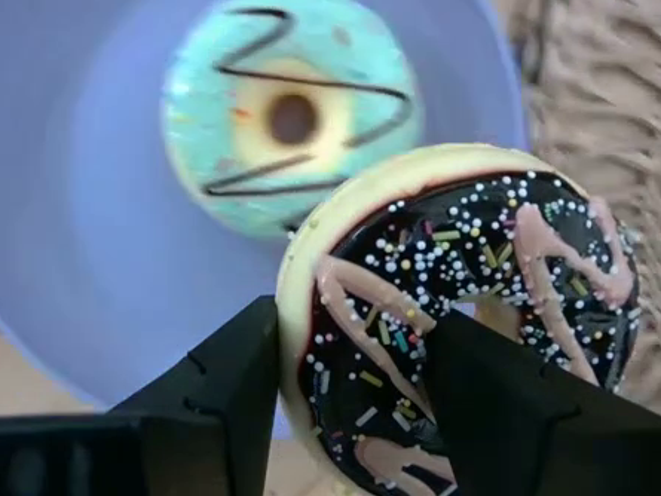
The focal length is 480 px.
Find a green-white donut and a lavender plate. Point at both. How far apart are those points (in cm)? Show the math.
Green-white donut: at (285, 113), depth: about 15.0 cm
Lavender plate: at (27, 187), depth: about 17.2 cm
Gap across the image: about 9.6 cm
Depth gap = 17.2 - 15.0 = 2.2 cm
Distance = sqrt(gap across the image^2 + depth gap^2) = sqrt(9.6^2 + 2.2^2) = 9.8 cm
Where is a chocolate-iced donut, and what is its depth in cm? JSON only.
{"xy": [471, 263], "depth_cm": 8.8}
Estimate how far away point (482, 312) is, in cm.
9.7
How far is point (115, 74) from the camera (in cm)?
17.3
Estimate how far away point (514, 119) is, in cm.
15.8
